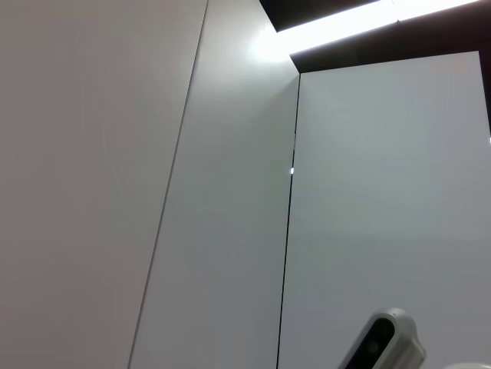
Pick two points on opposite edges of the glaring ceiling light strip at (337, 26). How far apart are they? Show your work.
Physical span: about 14.2 cm
Edge pixels: (333, 14), (341, 39)
Span in pixels = sqrt((341 - 333)^2 + (39 - 14)^2) = 26 px
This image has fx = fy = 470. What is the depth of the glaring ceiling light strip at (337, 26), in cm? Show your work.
Distance from the camera = focal length * physical span / span in pixels = 470 * 14.2 / 26 = 256.7 cm
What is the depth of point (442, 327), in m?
0.794
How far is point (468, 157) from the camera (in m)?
0.893
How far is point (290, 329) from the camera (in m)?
0.910
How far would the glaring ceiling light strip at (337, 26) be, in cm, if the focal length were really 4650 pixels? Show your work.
Distance from the camera = focal length * physical span / span in pixels = 4650 * 14.2 / 26 = 2539.6 cm
